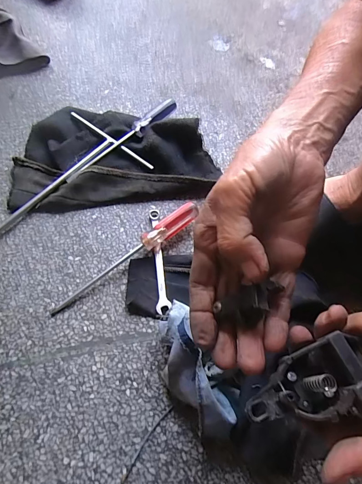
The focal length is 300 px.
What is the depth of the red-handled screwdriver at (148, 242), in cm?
40.0
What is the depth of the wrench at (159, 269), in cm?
41.8
